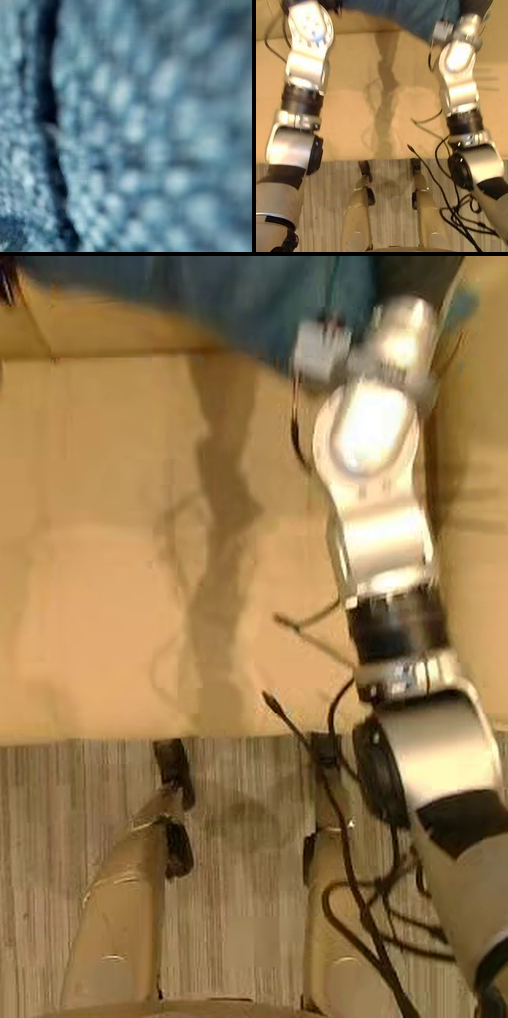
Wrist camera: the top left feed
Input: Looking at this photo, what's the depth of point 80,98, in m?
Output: 0.054
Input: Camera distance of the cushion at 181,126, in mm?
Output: 51
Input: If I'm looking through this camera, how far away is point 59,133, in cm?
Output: 5.7
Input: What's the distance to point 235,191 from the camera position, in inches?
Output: 1.8
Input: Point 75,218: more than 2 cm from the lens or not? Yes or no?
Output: yes
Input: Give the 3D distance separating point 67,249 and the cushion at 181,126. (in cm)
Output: 3.0
